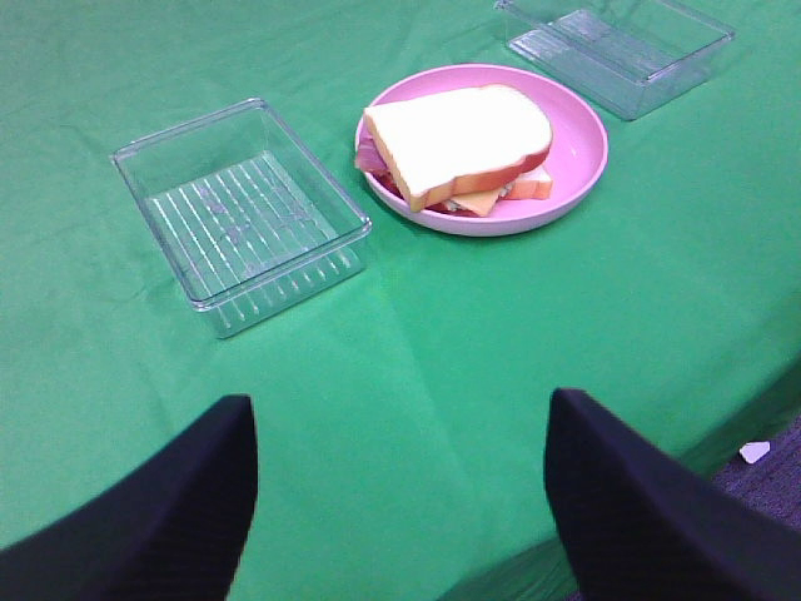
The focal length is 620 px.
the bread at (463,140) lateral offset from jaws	Right by 57 mm.
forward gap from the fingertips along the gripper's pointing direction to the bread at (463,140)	391 mm.
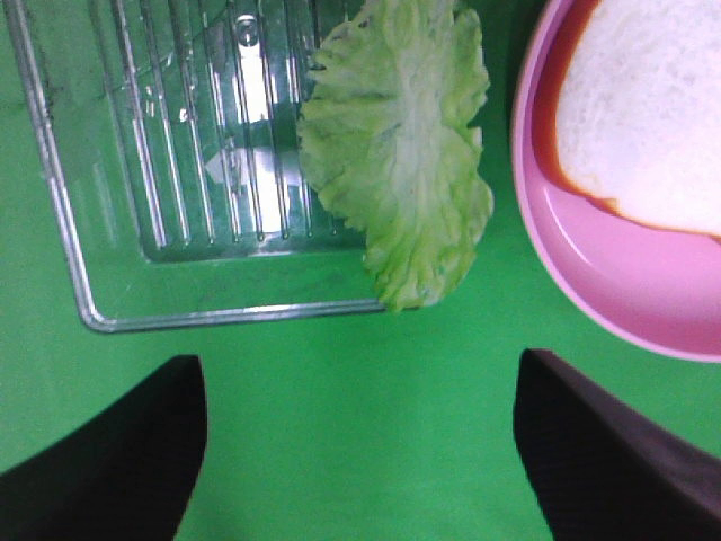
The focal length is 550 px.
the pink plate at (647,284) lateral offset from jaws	Right by 133 mm.
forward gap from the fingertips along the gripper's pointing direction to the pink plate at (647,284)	128 mm.
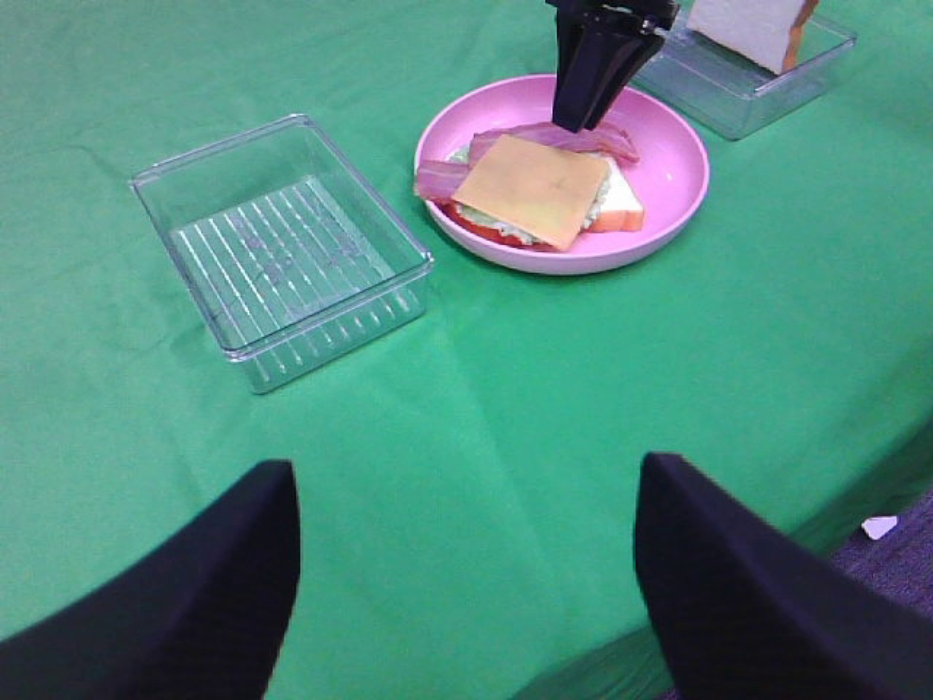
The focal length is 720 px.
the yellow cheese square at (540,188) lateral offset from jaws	Right by 58 mm.
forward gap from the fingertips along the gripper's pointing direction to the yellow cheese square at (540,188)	394 mm.
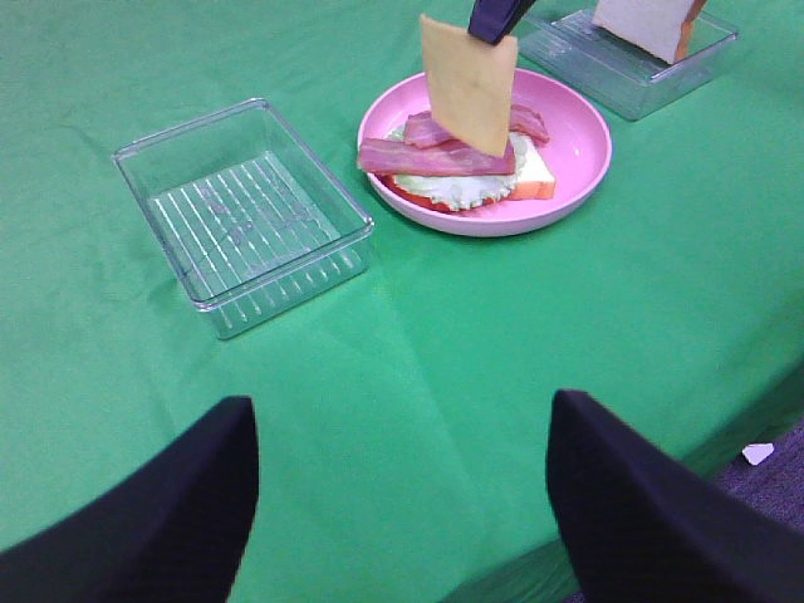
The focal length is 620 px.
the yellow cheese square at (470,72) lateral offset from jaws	Right by 54 mm.
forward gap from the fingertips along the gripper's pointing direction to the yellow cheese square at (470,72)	352 mm.
